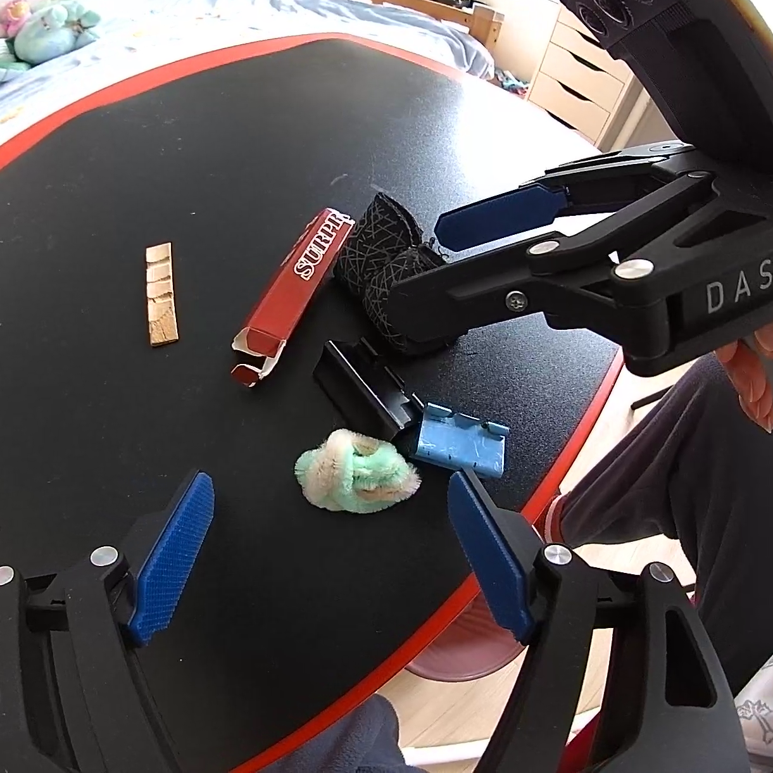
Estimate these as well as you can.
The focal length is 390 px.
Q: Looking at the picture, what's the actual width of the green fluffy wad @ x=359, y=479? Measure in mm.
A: 33 mm.
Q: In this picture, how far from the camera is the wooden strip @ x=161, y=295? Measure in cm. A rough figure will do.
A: 16 cm.
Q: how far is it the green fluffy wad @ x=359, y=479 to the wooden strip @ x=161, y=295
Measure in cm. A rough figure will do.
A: 11 cm.
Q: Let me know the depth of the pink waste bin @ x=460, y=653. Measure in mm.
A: 367 mm.
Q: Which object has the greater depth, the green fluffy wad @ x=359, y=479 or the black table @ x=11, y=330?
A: The black table.
